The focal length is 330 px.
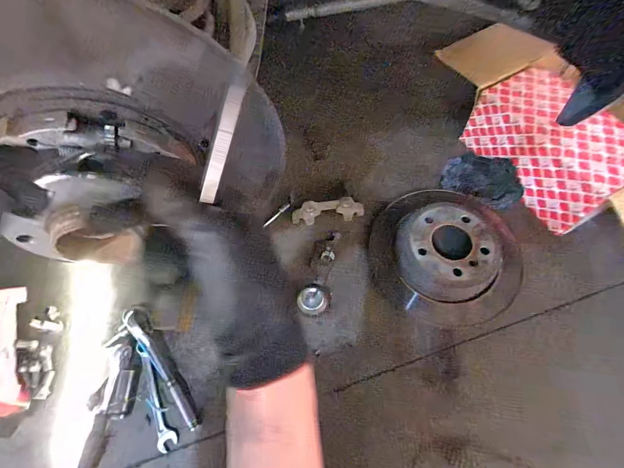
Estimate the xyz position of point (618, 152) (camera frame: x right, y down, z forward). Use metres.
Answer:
(0.562, -0.150, 0.608)

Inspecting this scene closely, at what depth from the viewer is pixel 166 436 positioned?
0.560 metres

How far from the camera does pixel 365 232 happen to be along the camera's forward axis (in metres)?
0.691

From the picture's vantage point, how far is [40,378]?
610 millimetres

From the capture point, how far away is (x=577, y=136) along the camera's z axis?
62.6cm

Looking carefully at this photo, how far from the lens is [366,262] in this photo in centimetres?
67.4

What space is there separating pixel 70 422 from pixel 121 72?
0.623 meters

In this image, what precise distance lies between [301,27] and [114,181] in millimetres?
849

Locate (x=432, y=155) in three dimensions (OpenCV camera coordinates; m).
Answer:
(0.293, -0.190, 0.802)

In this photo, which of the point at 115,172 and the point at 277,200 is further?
the point at 277,200

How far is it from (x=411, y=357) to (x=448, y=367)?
6.3cm

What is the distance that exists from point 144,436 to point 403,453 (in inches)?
17.19

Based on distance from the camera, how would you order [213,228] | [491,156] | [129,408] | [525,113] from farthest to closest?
[491,156] > [525,113] > [129,408] > [213,228]

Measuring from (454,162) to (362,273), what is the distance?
1.187ft

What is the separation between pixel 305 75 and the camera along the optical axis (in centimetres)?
91.6

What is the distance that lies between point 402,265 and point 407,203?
13.9cm

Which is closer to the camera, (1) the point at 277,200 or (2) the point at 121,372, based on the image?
(2) the point at 121,372

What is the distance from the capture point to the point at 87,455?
55.4 centimetres

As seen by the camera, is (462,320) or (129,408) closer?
(129,408)

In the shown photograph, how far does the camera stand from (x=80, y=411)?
0.587 metres

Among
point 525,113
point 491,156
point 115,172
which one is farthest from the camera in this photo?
point 491,156

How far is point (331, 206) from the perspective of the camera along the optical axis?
0.668 metres

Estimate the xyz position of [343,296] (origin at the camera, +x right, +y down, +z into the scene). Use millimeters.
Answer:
(64, 128, 672)
